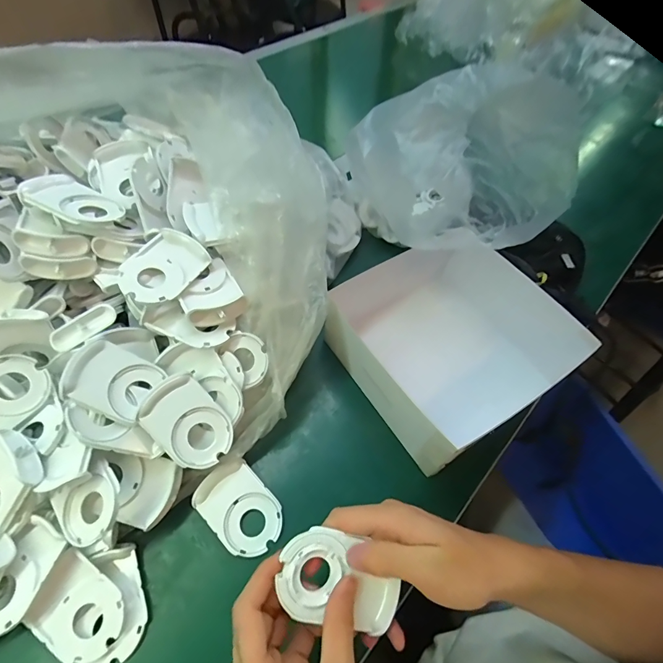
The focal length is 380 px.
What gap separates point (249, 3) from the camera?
4.942 feet

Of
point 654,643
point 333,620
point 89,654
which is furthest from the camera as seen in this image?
point 89,654

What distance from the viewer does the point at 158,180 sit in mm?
391

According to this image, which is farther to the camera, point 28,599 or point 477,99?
point 477,99

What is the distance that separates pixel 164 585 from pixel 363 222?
49.1cm

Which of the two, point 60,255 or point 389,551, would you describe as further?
point 60,255

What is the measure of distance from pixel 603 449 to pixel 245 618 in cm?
121.1

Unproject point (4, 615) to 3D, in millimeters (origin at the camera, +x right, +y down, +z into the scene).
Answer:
(-244, 212, 281)

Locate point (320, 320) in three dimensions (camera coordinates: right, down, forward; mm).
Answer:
(-11, -11, 382)

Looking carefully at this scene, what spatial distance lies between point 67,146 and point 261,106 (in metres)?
0.218

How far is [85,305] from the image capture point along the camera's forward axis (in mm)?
399

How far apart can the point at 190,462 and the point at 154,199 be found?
26.1 cm

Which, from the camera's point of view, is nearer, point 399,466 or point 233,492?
point 233,492

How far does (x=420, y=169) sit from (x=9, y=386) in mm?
423

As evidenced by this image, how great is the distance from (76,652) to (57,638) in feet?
0.062

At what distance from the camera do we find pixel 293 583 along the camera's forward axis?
0.248 metres

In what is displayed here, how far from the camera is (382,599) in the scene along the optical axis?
262 millimetres

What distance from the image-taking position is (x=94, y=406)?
306 millimetres

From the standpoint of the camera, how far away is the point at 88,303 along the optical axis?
400 mm

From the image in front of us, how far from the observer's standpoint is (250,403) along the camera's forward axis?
38.5 centimetres

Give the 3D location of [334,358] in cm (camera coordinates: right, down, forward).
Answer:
(0.4, 3.3, 46.1)

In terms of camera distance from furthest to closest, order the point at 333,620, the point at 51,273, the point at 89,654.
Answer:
the point at 51,273 → the point at 89,654 → the point at 333,620

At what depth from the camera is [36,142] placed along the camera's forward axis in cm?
39.7
